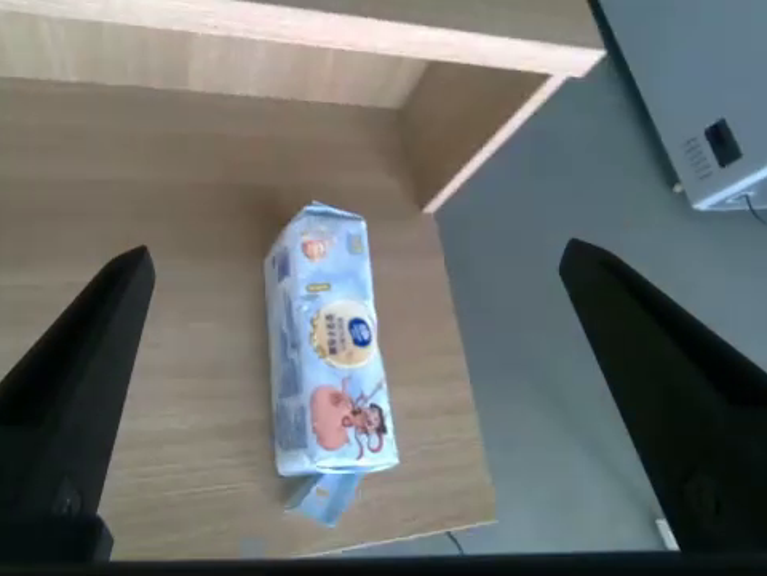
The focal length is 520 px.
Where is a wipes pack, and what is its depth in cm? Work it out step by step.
Position in the image: (333, 407)
Endpoints: (313, 204), (338, 473)
Span in the image = √((338 − 313)² + (473 − 204)²) = 270 px
Real span ≈ 22.0 cm
Distance from the camera = focal length × real span / span in the image = 520 × 22.0 / 270 = 42.4 cm
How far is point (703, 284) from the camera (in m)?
1.680
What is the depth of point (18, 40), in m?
0.478
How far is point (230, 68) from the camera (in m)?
0.555
